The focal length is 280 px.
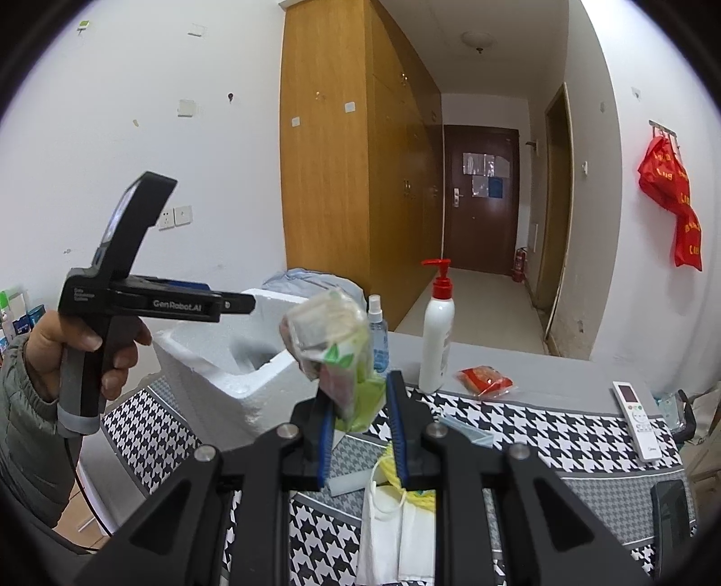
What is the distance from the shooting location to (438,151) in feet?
9.55

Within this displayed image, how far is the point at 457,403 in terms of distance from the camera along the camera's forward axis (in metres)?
0.38

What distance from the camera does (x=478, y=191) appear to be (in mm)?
3223

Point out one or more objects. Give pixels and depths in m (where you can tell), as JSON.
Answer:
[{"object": "white remote control", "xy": [638, 419]}, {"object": "red snack packet", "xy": [485, 381], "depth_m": 0.380}, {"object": "table", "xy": [563, 437], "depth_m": 0.274}, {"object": "small blue spray bottle", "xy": [376, 334]}]

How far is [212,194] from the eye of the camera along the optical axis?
44.52 inches

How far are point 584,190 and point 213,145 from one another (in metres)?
2.10

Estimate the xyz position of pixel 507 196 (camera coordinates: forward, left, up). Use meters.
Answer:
(3.076, -1.934, 1.453)

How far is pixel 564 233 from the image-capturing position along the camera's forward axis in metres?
2.02

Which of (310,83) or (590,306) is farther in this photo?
(310,83)

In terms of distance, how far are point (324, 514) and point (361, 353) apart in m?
0.25

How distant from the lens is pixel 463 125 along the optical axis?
2.94m

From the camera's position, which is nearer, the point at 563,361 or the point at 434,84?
the point at 563,361

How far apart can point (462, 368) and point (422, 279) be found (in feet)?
7.82

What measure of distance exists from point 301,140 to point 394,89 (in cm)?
75.7

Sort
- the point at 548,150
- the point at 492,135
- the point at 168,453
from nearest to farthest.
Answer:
the point at 168,453 → the point at 548,150 → the point at 492,135

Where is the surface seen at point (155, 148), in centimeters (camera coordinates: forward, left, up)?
(77.1, 86.3, 66.4)

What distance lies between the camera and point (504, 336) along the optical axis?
6.502ft

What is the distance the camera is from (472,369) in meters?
0.42
